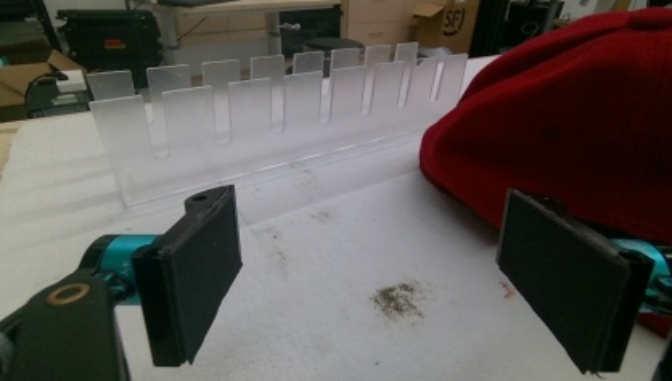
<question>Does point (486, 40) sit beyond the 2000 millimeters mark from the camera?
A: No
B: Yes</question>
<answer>B</answer>
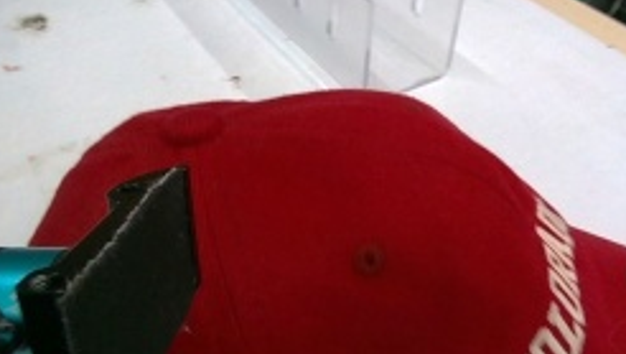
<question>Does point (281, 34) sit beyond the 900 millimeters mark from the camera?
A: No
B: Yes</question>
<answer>A</answer>
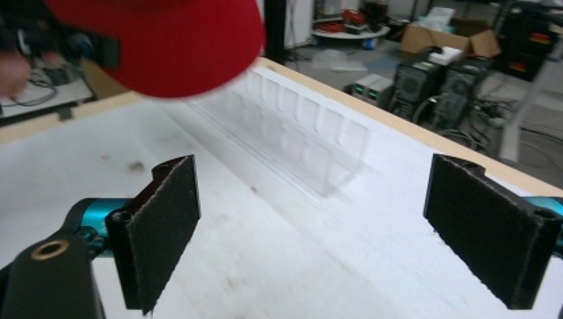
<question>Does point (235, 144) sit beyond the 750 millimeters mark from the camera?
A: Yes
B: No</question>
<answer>B</answer>
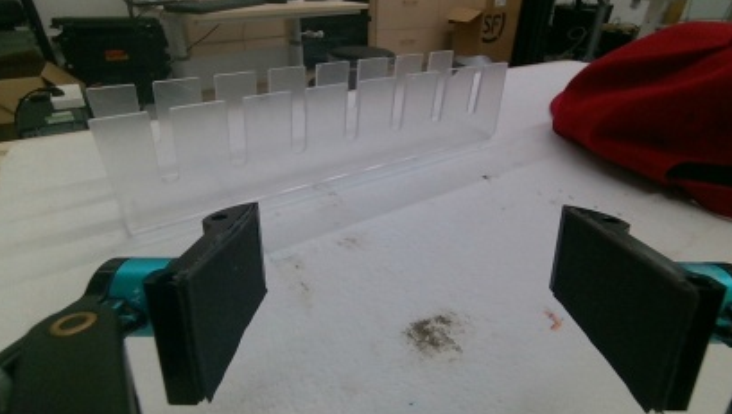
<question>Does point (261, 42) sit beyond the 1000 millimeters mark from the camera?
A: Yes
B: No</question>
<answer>A</answer>
